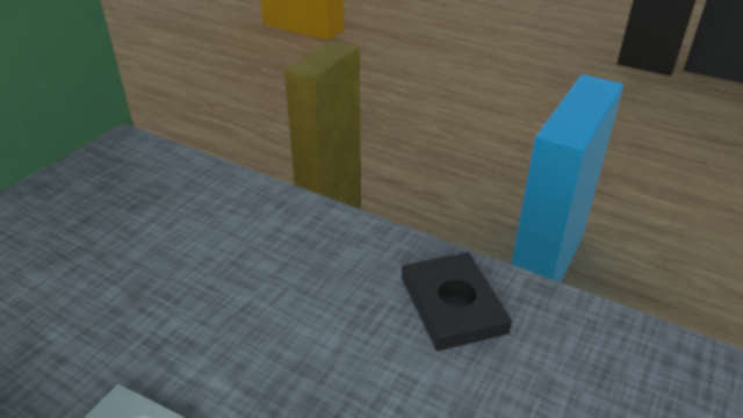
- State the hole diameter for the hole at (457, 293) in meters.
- 0.029 m
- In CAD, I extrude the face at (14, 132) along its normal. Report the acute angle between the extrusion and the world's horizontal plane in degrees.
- 0 deg
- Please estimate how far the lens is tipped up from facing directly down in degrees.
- 52 deg
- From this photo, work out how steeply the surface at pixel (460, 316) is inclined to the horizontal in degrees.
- 0 deg
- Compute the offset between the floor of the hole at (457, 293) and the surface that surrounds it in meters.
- 0.011 m
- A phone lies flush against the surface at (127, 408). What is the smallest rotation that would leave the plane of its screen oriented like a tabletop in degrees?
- 0 deg
